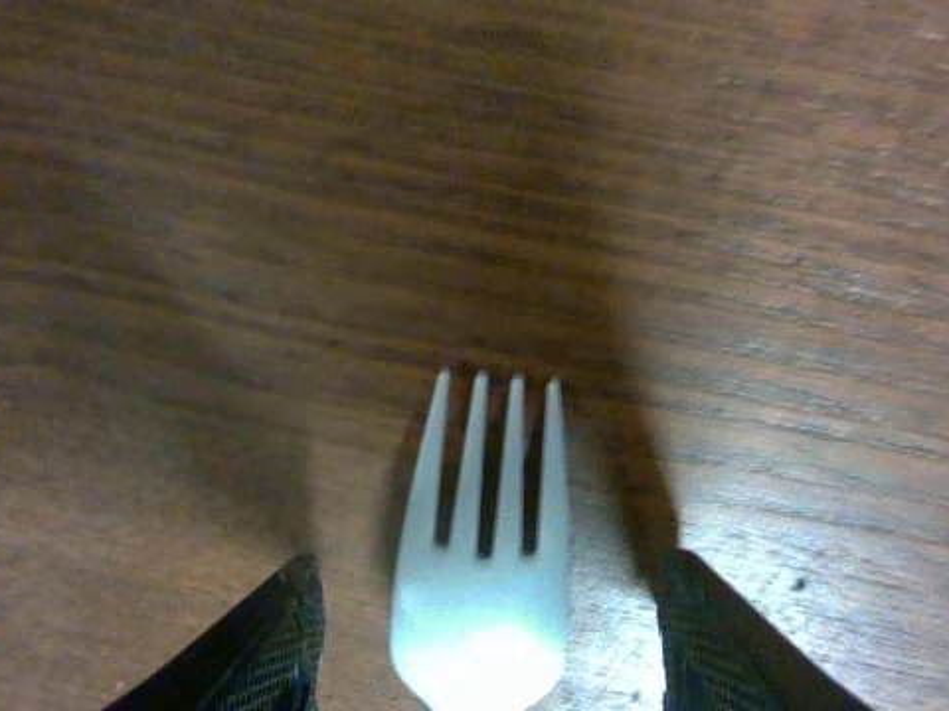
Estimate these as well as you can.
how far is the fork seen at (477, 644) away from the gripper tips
8 millimetres
